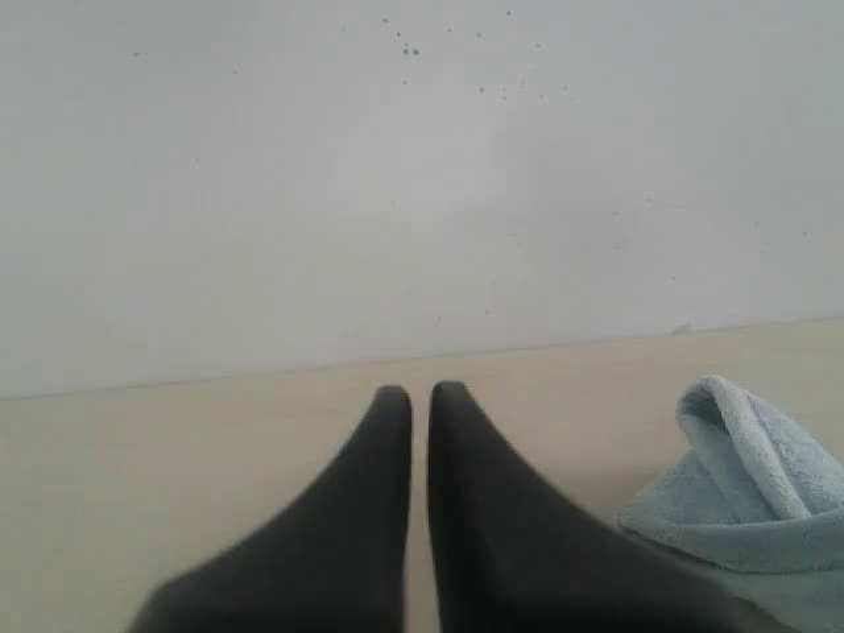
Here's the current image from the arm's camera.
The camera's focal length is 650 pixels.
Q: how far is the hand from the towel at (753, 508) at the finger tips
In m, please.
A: Approximately 0.318 meters
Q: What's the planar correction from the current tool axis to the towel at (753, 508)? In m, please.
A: 0.183 meters to the right / 0.171 meters down
